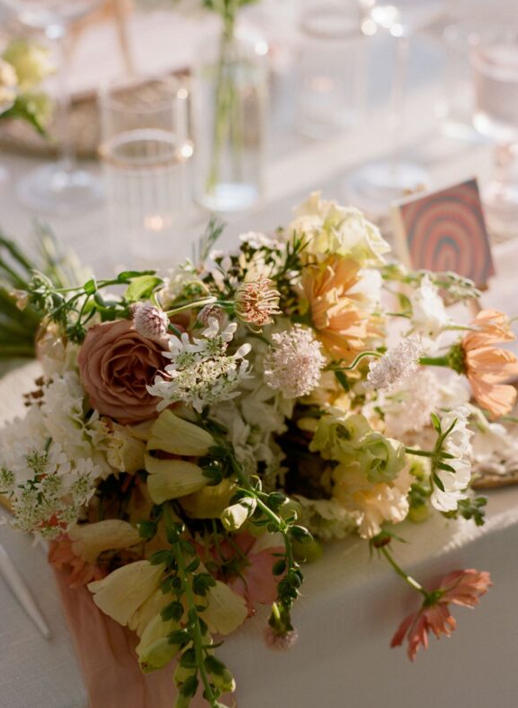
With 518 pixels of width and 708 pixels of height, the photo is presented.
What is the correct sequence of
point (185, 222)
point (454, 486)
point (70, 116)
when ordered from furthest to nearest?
point (70, 116), point (185, 222), point (454, 486)

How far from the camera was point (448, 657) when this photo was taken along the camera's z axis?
951 mm

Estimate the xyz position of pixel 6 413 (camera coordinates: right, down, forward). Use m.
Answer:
(-0.24, 0.06, 1.03)

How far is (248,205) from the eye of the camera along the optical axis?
4.42ft

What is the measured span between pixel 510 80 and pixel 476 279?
0.32 meters

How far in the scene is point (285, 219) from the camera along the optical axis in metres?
1.31

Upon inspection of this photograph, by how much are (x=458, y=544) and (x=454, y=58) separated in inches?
33.4

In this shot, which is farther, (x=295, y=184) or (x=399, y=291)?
(x=295, y=184)

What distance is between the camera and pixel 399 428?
0.92m

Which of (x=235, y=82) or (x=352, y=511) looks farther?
(x=235, y=82)

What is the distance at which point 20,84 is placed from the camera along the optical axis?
118 centimetres

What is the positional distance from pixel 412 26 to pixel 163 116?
1.07ft

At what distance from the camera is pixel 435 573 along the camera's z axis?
89 cm

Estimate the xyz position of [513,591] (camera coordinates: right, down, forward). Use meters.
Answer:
(0.22, 0.21, 0.96)

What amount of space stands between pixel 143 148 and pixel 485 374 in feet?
1.84

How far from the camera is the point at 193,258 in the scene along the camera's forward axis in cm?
106

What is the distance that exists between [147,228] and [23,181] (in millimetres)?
244

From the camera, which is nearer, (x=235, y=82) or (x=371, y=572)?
(x=371, y=572)

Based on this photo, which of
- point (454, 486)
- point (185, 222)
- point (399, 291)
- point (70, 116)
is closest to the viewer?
point (454, 486)

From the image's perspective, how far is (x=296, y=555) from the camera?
32.9 inches

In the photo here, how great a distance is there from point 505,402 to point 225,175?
639mm

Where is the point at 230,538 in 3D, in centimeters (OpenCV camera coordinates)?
(-2, 13, 79)

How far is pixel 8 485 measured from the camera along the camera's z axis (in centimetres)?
75
